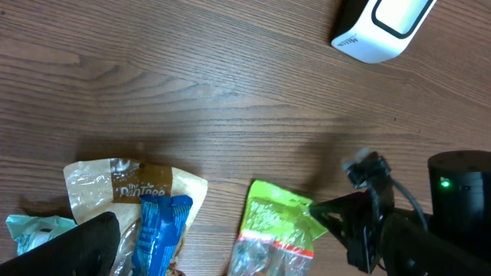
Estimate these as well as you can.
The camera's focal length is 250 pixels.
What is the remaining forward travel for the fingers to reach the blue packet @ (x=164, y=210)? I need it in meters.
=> 0.137 m forward.
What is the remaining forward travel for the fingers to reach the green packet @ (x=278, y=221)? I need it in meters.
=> 0.217 m forward.
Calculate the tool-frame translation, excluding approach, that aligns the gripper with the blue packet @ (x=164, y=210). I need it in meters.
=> Aligning the claw with the blue packet @ (x=164, y=210) in the gripper's own frame takes 0.089 m to the left and 0.117 m down.
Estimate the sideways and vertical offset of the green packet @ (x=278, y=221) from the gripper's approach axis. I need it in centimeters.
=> Move the gripper 5.0 cm to the right and 21.2 cm down.
